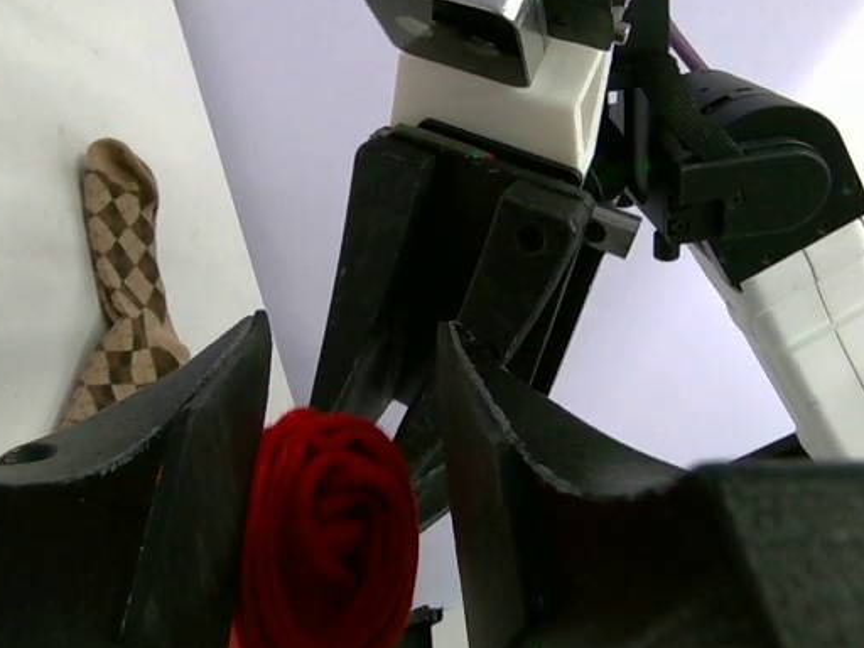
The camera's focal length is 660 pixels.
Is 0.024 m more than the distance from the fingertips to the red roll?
nope
